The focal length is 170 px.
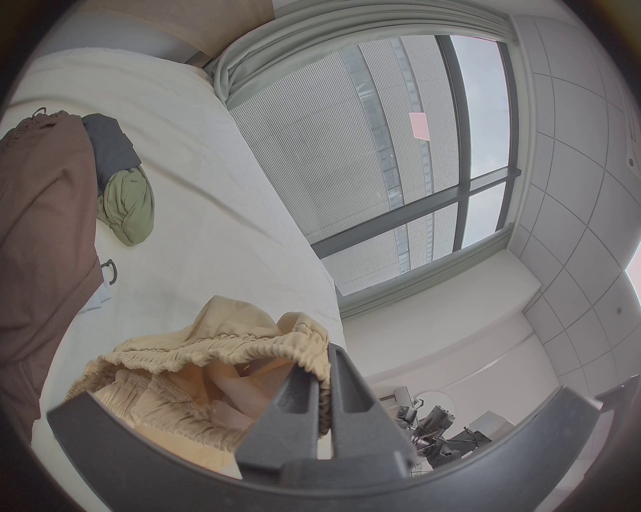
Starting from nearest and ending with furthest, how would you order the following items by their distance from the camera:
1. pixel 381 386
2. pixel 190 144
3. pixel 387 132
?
pixel 190 144 < pixel 387 132 < pixel 381 386

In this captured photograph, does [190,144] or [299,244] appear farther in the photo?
[299,244]

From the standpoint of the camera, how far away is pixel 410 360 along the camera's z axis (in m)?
1.638

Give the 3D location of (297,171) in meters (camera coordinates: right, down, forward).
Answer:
(-0.160, -0.612, 1.160)

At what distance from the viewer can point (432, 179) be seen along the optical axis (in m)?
1.319

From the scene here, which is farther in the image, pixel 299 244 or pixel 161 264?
pixel 299 244

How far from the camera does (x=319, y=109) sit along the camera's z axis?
0.892m

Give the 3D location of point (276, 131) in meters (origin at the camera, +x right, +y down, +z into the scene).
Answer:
(-0.281, -0.804, 0.950)

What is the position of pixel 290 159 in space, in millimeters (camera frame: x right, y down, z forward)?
(-202, -673, 1093)

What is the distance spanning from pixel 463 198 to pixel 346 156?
122.1 cm

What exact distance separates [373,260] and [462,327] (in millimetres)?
1348

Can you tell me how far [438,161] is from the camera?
1202 mm

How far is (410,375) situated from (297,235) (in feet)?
7.222

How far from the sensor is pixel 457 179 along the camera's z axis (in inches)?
52.59

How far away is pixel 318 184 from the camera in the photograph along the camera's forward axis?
1.256 m

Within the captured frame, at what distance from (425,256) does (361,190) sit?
114.3cm

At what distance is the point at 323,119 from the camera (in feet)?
3.080

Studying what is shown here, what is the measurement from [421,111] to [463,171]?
2.458ft

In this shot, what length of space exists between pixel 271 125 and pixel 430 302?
241.5 centimetres

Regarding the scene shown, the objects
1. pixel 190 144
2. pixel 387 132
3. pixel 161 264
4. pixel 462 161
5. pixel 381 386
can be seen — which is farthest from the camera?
pixel 381 386

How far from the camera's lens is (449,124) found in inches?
38.59

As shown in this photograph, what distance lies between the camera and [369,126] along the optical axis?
3.256ft

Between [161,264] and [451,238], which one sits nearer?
[161,264]
